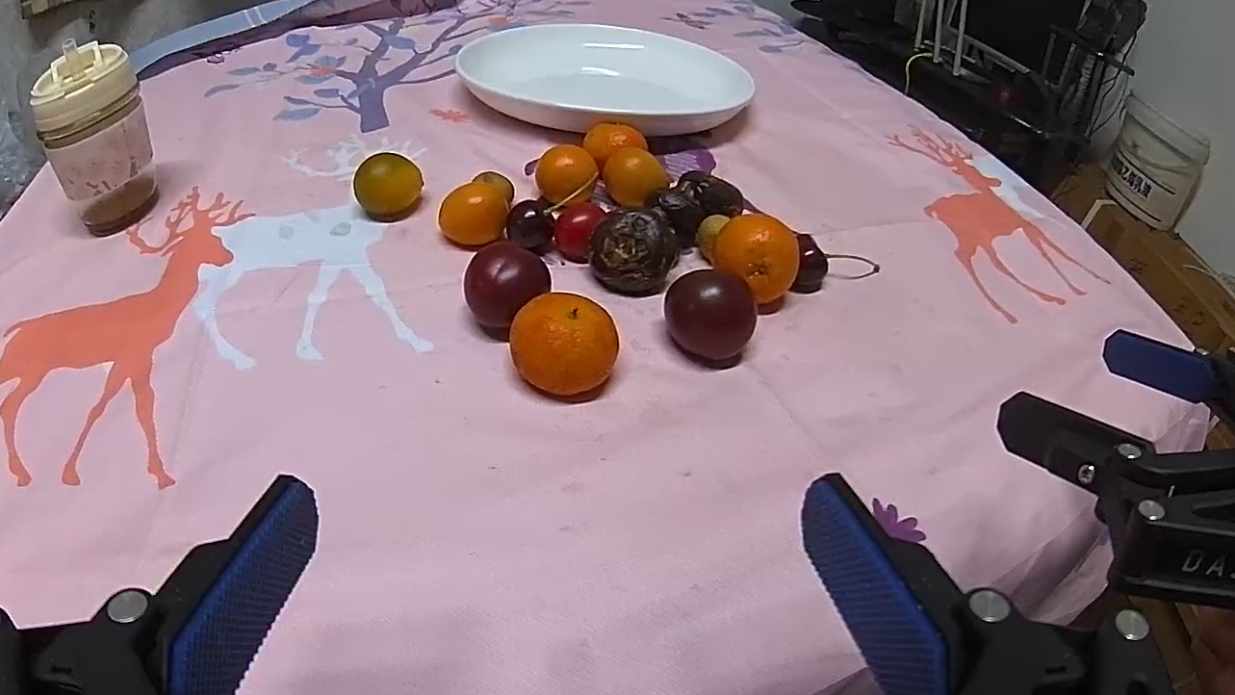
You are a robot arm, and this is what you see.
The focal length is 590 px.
Q: Edge to edge, how wide is the greenish citrus in centimeters? No need to be exact.
A: ~4 cm
Q: Between the greenish citrus at (386, 186) and the lidded jar at (97, 142), how far is it in centimeters? No need to be exact.
A: ~21 cm
